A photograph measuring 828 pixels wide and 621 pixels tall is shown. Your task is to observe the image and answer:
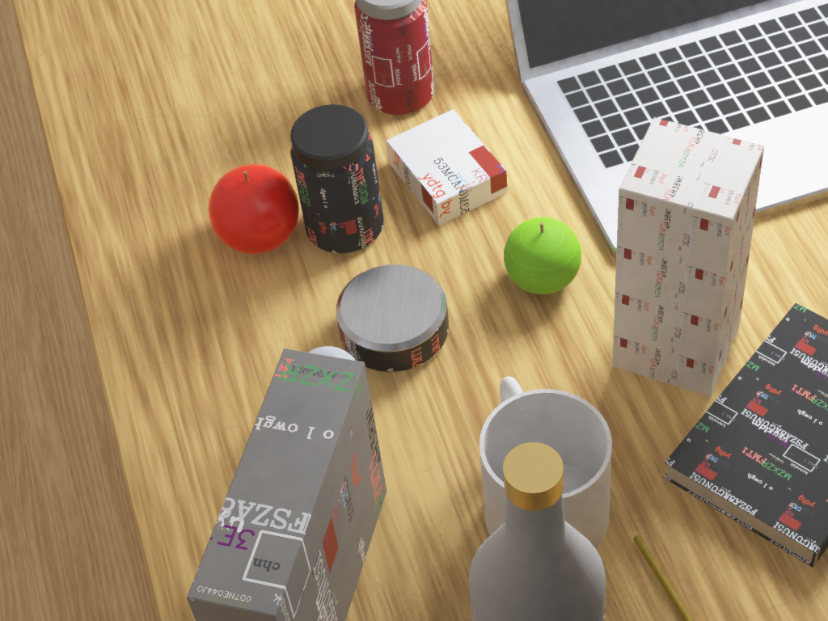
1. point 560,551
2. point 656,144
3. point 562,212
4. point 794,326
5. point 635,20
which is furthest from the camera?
point 635,20

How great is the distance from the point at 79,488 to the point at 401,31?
94.1 cm

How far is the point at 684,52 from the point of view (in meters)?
1.371

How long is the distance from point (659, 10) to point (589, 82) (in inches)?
3.58

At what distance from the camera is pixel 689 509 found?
1.105 m

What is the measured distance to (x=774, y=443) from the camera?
110.9cm

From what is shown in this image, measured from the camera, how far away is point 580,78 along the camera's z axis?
1.361 metres

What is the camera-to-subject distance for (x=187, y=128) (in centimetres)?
138.0

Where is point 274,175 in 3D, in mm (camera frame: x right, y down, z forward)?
(-111, -108, 1252)

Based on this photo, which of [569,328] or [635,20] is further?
[635,20]

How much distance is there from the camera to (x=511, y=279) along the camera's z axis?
4.087 ft

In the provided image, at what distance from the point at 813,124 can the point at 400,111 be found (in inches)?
13.74

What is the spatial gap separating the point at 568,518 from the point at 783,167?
0.406m

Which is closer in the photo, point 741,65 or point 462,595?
point 462,595

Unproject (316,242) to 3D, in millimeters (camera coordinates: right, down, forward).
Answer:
(-79, -55, 1271)

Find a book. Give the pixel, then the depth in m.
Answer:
(768,441), 1.110 m

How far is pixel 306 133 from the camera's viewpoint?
3.948 ft

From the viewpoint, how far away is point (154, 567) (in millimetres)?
1109

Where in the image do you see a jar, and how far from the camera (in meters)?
[336,178], 1.199 meters
